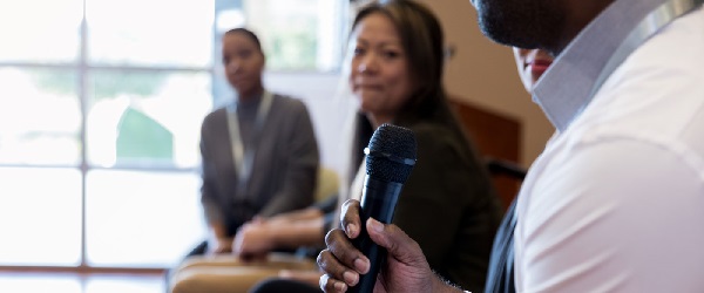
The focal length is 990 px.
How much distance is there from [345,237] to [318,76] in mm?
5672

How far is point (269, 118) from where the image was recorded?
3.89 metres

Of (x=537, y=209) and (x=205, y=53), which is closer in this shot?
(x=537, y=209)

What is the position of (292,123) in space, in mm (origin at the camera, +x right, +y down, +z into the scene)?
(-233, -90, 3883)

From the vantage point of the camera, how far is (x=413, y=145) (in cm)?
99

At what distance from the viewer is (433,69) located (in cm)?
253

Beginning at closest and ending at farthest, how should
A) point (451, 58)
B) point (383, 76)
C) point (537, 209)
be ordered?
point (537, 209) → point (383, 76) → point (451, 58)

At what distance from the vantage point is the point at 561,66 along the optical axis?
110 cm

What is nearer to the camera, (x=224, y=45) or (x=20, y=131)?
(x=224, y=45)

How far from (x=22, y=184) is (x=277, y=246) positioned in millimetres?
3967

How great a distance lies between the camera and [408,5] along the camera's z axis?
261 centimetres

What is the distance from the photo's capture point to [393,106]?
8.38 ft

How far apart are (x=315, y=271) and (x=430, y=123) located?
81 centimetres

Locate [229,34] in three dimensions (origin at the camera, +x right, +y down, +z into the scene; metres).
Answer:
(-0.49, -0.45, 3.96)

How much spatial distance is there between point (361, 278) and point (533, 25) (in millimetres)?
356

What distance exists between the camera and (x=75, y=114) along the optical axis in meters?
6.57

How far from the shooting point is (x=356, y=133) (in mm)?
2840

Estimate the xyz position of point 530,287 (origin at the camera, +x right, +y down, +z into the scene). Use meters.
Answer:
(0.16, 0.13, 0.90)

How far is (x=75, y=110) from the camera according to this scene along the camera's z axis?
656 cm

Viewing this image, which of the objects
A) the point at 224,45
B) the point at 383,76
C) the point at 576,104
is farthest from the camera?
the point at 224,45

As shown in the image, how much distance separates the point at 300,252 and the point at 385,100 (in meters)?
0.89

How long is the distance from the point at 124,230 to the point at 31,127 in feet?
3.03

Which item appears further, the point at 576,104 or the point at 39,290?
the point at 39,290
